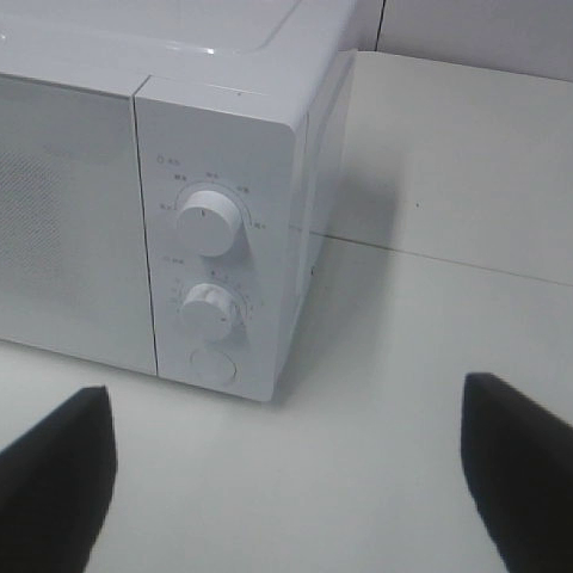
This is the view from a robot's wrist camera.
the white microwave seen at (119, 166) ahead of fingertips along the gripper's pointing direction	25.6 cm.
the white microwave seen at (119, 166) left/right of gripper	Left.
